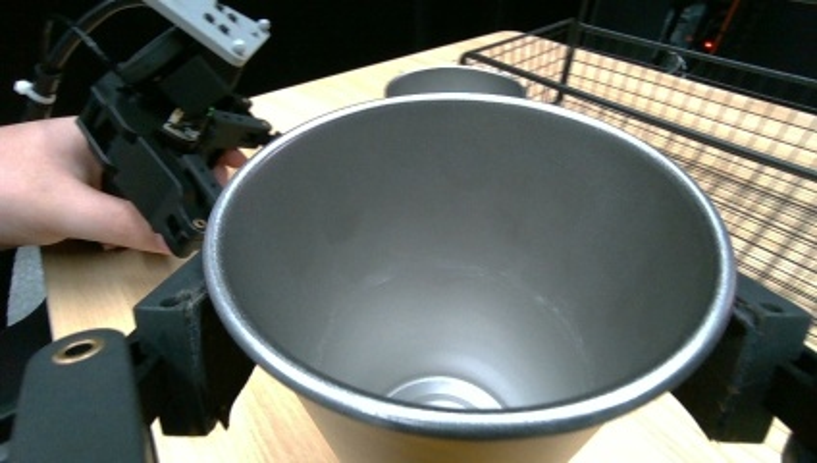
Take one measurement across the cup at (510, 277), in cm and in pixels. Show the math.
True size ≈ 7.6 cm
Edges: (207, 277), (735, 277)
Apparent size = 735 - 207 = 528 px
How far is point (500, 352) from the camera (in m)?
0.129
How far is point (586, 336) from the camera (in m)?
0.097
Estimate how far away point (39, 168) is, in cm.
19.9
